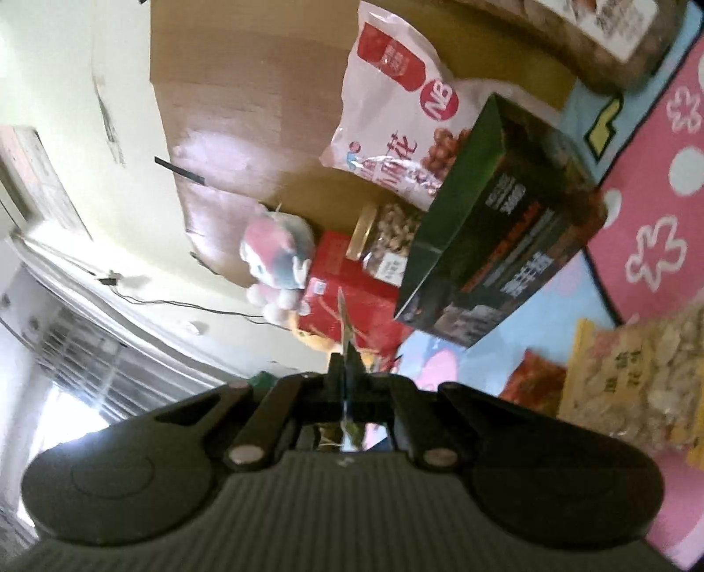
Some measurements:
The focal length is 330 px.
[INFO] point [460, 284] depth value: 24.5 centimeters
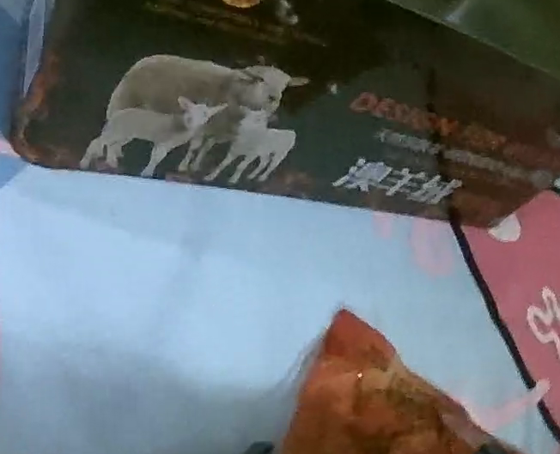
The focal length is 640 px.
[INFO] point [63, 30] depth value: 13.7 centimeters
